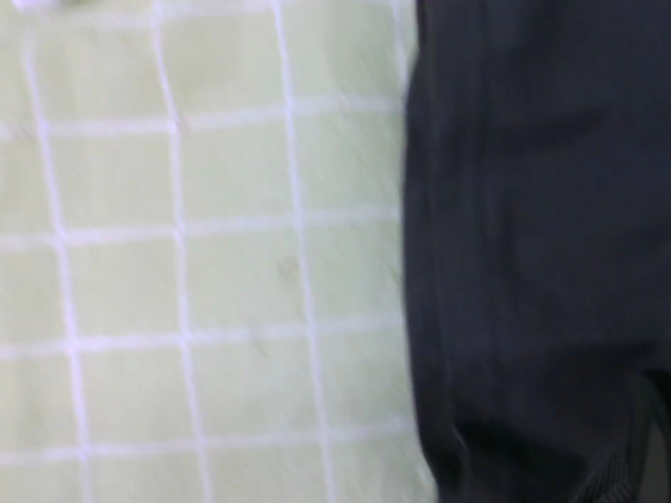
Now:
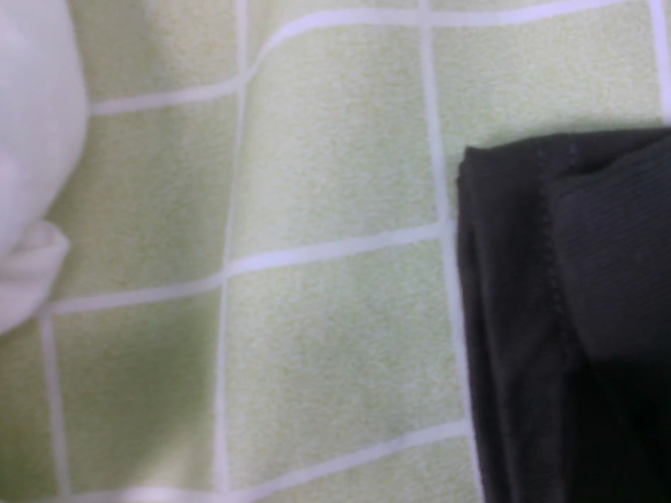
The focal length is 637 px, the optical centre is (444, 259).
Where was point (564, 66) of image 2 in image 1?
out of view
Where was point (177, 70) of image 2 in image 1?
out of view
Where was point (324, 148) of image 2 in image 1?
out of view
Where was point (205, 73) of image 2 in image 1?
out of view
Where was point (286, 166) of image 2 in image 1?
out of view
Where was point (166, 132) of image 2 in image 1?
out of view
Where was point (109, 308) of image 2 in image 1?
out of view
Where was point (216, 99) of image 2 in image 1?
out of view
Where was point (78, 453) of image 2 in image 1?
out of view
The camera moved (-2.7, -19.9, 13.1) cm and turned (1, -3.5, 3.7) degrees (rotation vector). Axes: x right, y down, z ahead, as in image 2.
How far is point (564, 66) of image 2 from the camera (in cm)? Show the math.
Same point in image 1: out of view, so can't triangulate
Depth by eye ~ 11.9 cm
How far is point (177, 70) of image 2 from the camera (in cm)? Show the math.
Same point in image 1: out of view, so can't triangulate
Depth by eye ~ 12.3 cm
